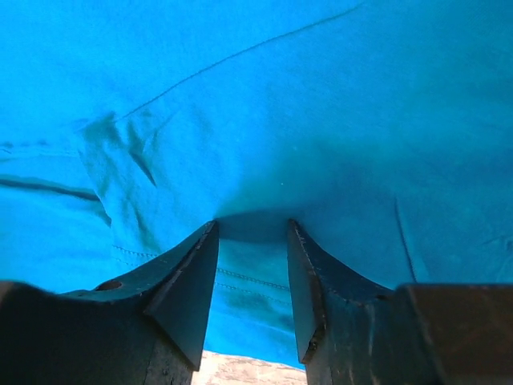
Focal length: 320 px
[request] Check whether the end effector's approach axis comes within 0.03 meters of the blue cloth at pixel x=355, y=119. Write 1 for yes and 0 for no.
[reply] 0
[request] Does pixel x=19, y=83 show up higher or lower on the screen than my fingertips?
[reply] higher
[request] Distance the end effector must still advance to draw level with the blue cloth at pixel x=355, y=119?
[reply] 1.5 centimeters
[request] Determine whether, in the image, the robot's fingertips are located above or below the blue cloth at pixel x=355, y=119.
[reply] below
